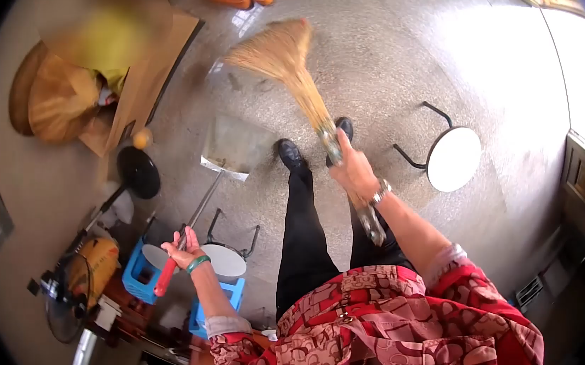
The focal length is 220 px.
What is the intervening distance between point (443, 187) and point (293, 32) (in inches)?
31.69

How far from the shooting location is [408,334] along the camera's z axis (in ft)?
0.47

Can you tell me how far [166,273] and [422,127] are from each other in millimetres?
1111

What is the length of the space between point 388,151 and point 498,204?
1171 mm

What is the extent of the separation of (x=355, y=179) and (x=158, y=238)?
1512 millimetres

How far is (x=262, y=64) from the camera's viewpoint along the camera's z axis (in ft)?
1.78

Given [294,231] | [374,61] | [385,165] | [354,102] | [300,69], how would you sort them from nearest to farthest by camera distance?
[300,69], [294,231], [374,61], [354,102], [385,165]

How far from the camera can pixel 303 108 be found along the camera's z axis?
0.48 m

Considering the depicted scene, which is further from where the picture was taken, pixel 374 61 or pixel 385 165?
pixel 385 165

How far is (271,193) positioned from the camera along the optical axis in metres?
1.13

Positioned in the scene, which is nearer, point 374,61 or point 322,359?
point 322,359

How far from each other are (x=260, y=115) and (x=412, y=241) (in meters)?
0.77

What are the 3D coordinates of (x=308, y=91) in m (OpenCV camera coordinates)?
(0.036, -0.211, 0.474)

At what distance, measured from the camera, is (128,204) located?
114.1 centimetres

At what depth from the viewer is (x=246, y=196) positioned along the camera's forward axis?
1.15 meters

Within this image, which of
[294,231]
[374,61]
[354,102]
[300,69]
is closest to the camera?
[300,69]

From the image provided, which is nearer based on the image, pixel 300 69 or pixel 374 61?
pixel 300 69

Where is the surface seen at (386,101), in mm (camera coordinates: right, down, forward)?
(405, -349, 832)

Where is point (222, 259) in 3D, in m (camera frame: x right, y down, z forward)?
(-0.356, 0.393, 1.019)

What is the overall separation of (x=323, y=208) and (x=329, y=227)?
154 mm

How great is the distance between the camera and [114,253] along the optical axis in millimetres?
1157

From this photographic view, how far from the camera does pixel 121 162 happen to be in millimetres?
1065

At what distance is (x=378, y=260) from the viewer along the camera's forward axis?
0.47 m
